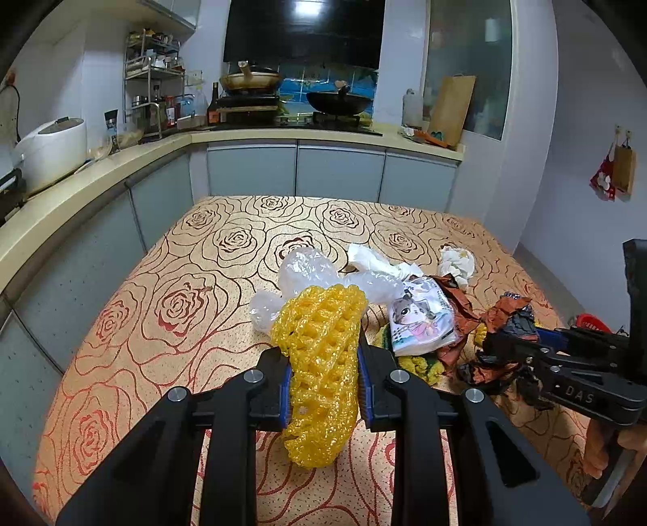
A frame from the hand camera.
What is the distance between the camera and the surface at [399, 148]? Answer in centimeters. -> 91.9 centimeters
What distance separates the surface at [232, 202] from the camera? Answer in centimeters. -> 47.6 centimeters
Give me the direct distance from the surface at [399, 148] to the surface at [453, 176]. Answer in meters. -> 0.318 meters
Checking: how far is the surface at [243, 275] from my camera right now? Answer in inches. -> 11.6 inches
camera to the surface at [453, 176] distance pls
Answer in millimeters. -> 1011 millimeters
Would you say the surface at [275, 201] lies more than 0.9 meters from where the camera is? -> no
